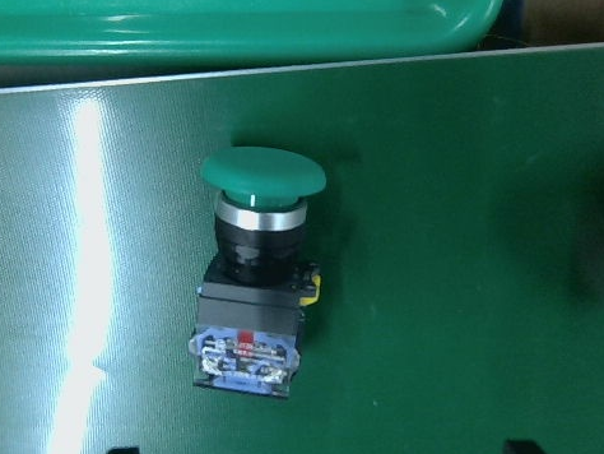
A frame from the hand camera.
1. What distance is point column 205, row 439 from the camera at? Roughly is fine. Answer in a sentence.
Point column 205, row 439 has a depth from the camera of 23 cm.
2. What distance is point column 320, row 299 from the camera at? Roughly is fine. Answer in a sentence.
Point column 320, row 299 has a depth from the camera of 21 cm.
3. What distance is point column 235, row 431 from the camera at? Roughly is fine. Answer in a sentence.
Point column 235, row 431 has a depth from the camera of 22 cm.
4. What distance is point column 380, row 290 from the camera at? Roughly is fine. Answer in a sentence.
Point column 380, row 290 has a depth from the camera of 21 cm.
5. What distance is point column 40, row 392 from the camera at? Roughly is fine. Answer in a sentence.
Point column 40, row 392 has a depth from the camera of 22 cm.
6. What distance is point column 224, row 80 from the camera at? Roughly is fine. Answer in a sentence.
Point column 224, row 80 has a depth from the camera of 19 cm.
